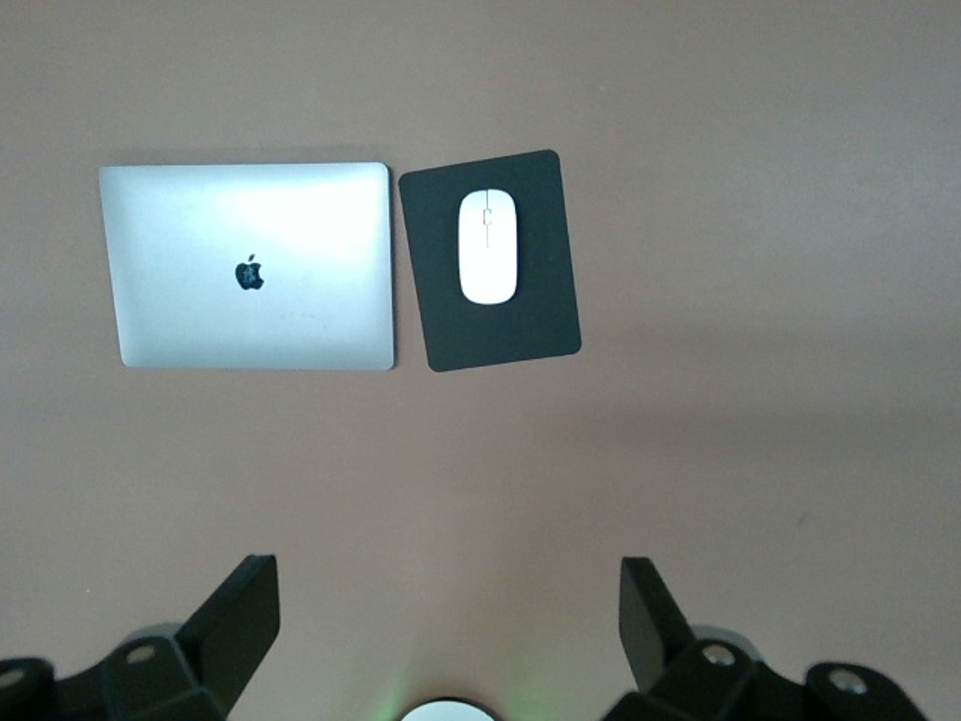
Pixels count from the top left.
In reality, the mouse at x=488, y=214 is 0.059 meters wide.
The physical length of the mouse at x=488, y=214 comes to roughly 0.114 meters.
